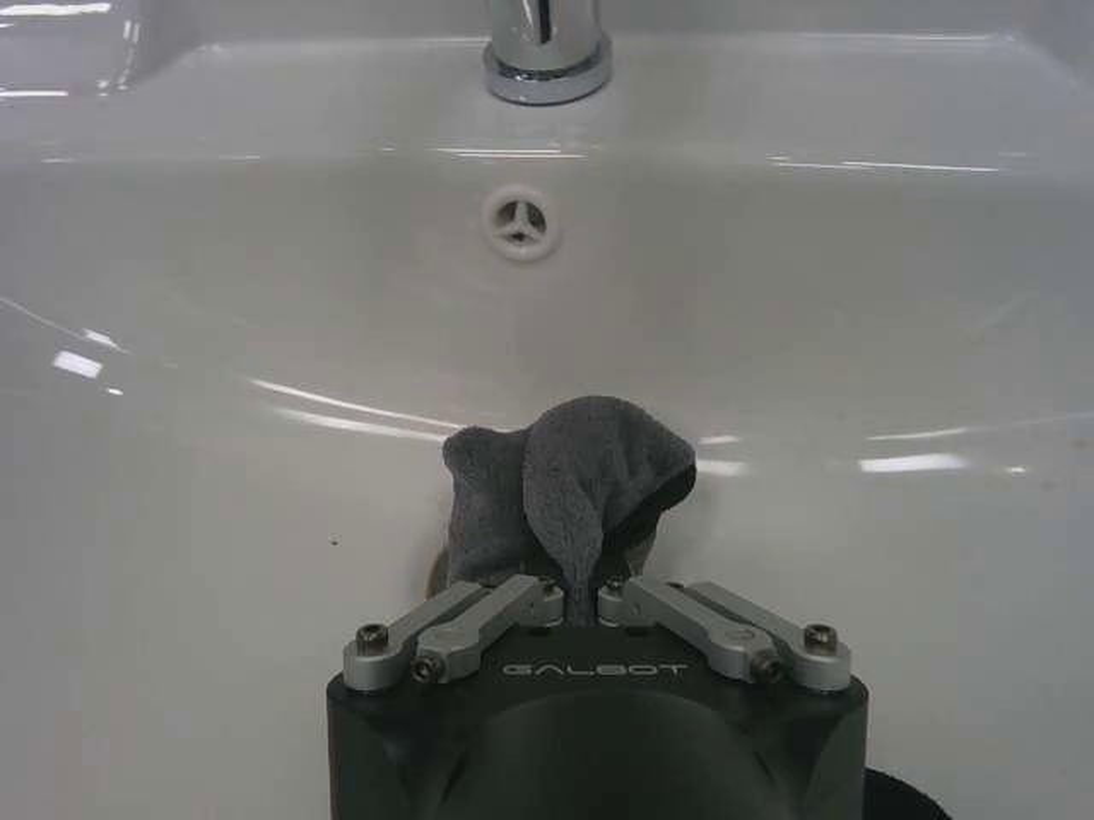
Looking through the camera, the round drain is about 23.9 cm away.
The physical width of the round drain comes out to 2.7 cm.
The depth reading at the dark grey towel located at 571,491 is 18.5 cm.
